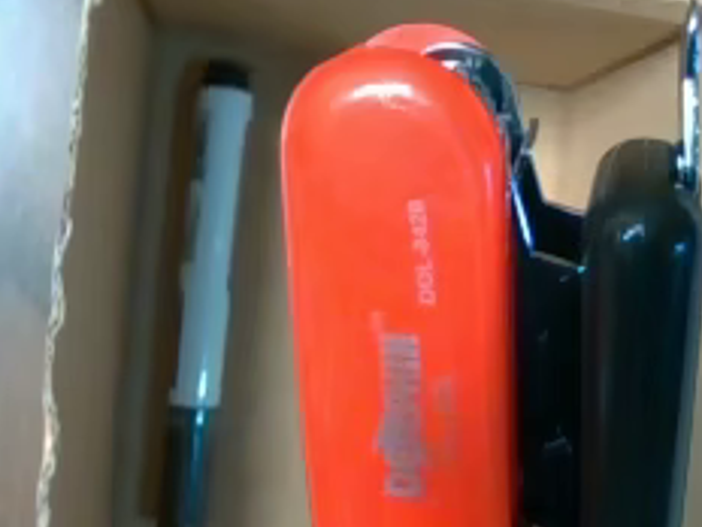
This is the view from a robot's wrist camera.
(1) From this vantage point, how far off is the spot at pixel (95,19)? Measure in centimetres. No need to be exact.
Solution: 21 centimetres
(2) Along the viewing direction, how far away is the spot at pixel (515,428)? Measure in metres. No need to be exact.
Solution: 0.07 metres
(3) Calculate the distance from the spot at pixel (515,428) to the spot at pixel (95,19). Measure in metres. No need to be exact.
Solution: 0.17 metres
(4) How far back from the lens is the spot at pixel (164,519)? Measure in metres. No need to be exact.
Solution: 0.30 metres
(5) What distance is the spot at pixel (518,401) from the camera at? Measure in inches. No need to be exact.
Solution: 3 inches
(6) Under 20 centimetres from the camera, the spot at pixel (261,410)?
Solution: no
